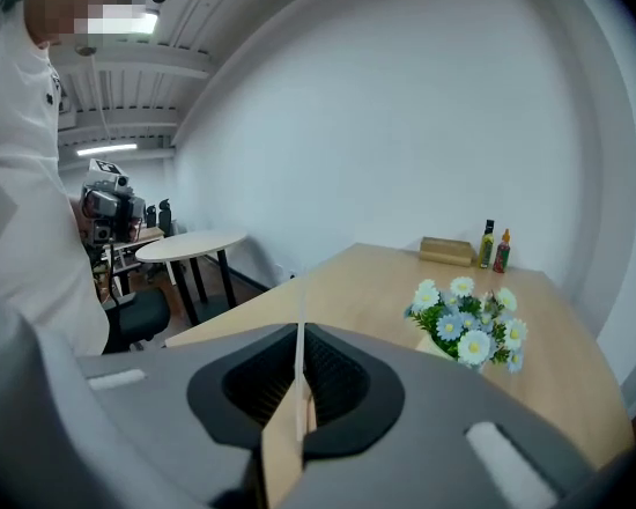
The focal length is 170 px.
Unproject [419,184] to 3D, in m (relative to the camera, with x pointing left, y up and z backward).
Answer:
(-0.512, 0.338, -0.774)

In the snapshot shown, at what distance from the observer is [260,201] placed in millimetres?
1535

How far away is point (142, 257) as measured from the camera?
911 millimetres

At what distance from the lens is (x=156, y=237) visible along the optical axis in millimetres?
1775

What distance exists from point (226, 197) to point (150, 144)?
417.3cm

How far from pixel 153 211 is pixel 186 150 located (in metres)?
1.490

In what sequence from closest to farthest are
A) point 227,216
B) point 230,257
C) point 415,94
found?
point 415,94 < point 227,216 < point 230,257

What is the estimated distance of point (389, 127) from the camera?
74.7 centimetres

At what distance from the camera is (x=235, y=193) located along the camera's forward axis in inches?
69.14

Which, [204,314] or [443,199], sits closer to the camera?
[443,199]

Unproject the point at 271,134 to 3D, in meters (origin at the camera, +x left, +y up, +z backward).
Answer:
(0.372, 0.985, -1.208)

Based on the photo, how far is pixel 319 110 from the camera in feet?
3.008

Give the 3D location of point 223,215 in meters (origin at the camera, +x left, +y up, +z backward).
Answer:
(1.251, 0.506, -2.078)

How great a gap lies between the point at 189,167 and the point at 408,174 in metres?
3.538

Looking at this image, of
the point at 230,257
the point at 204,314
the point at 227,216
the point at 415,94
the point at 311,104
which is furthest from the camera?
the point at 230,257

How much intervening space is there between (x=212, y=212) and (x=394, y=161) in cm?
249.2

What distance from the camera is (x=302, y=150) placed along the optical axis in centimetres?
109.8

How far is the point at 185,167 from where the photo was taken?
103.37 inches

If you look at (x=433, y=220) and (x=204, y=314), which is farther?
(x=204, y=314)

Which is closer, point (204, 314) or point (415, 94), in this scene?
point (415, 94)

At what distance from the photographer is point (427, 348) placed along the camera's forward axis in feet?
0.861

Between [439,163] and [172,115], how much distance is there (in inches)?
186.26

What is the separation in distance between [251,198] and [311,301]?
144.0 cm
